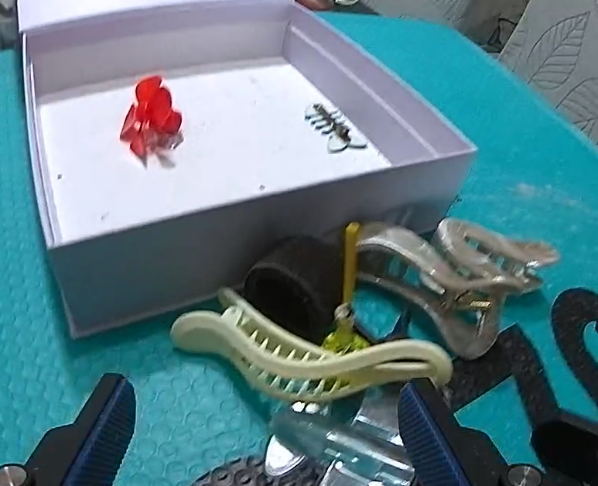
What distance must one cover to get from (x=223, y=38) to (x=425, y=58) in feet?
0.705

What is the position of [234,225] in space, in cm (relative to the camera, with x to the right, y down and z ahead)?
(-2.6, -0.7, 19.3)

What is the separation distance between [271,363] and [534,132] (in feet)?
1.172

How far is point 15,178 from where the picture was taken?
0.251 m

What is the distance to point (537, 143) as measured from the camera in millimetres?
386

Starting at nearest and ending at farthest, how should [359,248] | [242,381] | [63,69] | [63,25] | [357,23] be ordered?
[242,381] < [359,248] < [63,25] < [63,69] < [357,23]

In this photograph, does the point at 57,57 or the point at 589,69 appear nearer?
the point at 57,57

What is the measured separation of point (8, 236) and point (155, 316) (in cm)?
9.9

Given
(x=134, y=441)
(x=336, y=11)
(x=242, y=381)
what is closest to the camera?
(x=134, y=441)

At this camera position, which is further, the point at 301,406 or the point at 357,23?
the point at 357,23

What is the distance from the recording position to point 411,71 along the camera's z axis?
0.426m

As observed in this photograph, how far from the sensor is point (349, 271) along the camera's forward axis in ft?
0.637

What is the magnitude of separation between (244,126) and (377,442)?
0.226 meters

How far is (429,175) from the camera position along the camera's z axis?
238 millimetres

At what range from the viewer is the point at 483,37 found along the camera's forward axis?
6.132 ft

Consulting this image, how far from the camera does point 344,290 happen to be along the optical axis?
7.59 inches

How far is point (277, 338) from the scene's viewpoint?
0.182 m

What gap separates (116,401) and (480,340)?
178 mm

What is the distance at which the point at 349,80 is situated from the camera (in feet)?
1.072

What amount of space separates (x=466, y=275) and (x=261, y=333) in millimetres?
101

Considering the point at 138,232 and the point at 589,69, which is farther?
the point at 589,69

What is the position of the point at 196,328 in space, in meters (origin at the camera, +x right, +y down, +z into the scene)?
(-0.042, 0.035, 0.189)

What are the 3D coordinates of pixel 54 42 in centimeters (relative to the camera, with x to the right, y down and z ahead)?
(-17.2, -14.6, 28.6)
